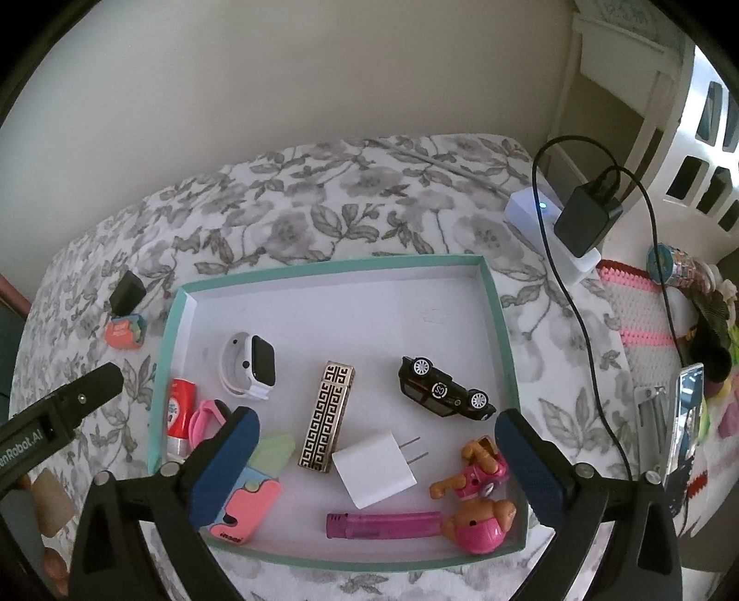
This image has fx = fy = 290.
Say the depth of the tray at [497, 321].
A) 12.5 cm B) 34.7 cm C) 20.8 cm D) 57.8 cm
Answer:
C
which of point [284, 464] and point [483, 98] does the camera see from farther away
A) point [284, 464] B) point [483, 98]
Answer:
B
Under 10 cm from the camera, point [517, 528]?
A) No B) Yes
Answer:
A
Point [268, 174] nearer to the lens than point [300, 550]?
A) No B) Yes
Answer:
A
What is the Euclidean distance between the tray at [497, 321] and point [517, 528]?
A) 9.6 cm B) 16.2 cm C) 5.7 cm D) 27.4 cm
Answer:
B
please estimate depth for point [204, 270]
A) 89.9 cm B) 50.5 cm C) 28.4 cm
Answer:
C
